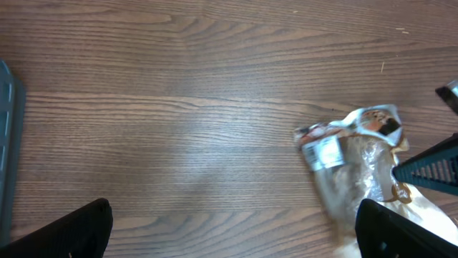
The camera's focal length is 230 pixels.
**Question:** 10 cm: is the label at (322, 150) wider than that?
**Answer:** no

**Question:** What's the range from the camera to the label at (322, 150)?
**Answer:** 344 mm

